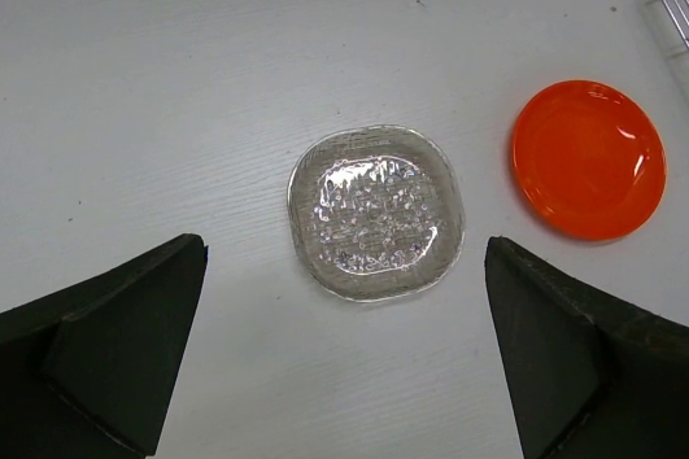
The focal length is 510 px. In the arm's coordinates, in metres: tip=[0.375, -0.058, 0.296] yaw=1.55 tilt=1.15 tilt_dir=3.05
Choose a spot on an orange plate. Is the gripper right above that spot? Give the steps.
Orange plate: pixel (587, 152)
Spot straight below the gripper: (304, 297)
Offset right in the image ≈ 0.259 m
Offset up in the image ≈ 0.135 m
Image right, in the arm's axes = (cos(yaw), sin(yaw)) = (cos(1.55), sin(1.55)) = (0.021, 1.000)
Image up, in the arm's axes = (-sin(yaw), cos(yaw)) = (-1.000, 0.021)
Move = offset right * image right + offset up * image up = 0.259 * (0.021, 1.000) + 0.135 * (-1.000, 0.021) = (-0.130, 0.262) m
Goal = tip + move = (0.375, -0.058) + (-0.130, 0.262) = (0.245, 0.204) m
Distance to move = sqrt((-0.130)^2 + 0.262^2) = 0.292 m
Lined up (within 0.02 m)? 0.292 >= 0.02, so no
